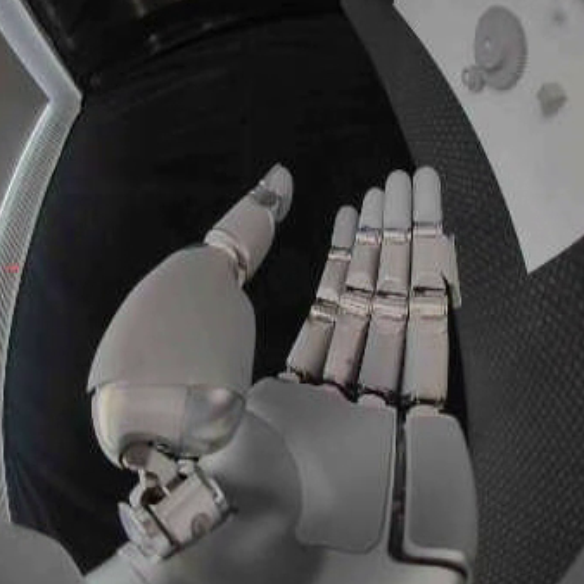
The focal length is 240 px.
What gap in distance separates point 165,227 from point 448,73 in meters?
0.764

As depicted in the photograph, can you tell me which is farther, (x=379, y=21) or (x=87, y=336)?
(x=87, y=336)

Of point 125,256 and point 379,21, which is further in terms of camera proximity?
point 125,256

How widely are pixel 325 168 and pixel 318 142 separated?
92 millimetres

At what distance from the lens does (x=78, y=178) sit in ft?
2.489

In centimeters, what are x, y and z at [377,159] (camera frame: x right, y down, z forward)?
(27.5, -32.3, 66.5)

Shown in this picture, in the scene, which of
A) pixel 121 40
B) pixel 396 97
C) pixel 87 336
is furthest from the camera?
pixel 121 40

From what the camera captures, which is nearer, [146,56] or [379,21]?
[379,21]

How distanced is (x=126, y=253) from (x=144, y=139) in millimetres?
436

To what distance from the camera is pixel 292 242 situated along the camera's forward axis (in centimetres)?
63.1

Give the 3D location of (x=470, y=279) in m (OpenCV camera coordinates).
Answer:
(0.216, -0.004, 0.242)

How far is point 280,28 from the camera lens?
0.892 metres

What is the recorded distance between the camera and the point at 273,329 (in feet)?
1.912

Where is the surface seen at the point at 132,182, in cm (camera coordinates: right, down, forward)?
(-60.9, -31.8, 72.2)

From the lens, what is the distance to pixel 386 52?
33.1cm

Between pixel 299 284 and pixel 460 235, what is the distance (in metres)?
0.401

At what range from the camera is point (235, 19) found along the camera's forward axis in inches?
34.52

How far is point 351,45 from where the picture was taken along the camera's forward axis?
826 millimetres

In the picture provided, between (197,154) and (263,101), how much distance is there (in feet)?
0.998

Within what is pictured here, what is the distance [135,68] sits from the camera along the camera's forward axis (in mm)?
933

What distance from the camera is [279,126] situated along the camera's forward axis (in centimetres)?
73.0

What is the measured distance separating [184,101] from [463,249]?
1.076 m

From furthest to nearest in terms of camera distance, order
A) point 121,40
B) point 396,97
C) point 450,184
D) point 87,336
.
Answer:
point 121,40 → point 87,336 → point 396,97 → point 450,184
